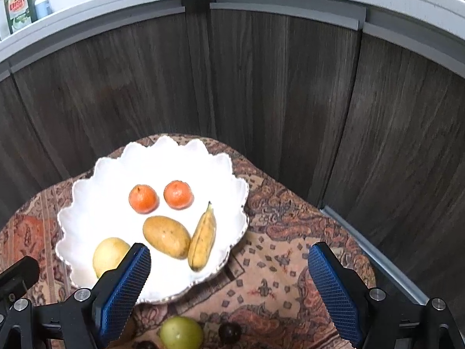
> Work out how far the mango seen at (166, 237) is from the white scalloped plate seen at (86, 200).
16.6 centimeters
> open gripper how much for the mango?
4.7 centimeters
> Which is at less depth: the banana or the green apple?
the green apple
